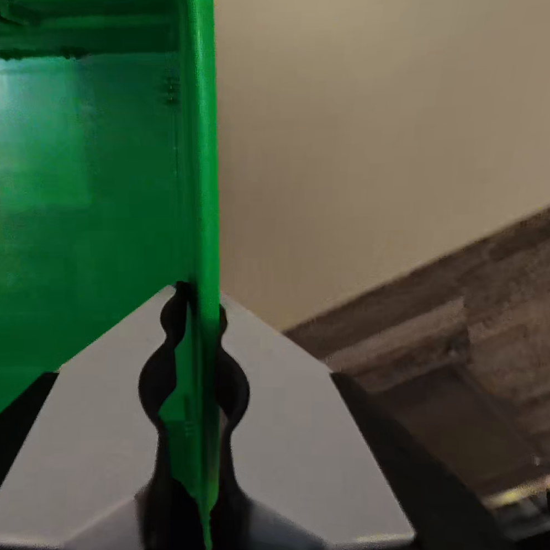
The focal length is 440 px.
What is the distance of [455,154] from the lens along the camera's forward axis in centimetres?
28.9

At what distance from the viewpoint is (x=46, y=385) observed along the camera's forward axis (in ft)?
0.272

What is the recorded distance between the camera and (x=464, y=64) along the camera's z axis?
10.46 inches

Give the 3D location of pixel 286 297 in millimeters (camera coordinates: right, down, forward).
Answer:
(4, 18, 308)

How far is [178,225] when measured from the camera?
20.0cm

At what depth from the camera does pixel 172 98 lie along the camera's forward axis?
0.182 meters

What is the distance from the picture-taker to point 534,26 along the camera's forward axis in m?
0.266

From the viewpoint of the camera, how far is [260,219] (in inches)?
10.88

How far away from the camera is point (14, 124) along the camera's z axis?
0.178 meters

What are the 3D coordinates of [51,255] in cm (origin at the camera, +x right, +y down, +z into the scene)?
(-10.7, -0.9, 19.8)

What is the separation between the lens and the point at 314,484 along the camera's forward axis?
7.0 centimetres
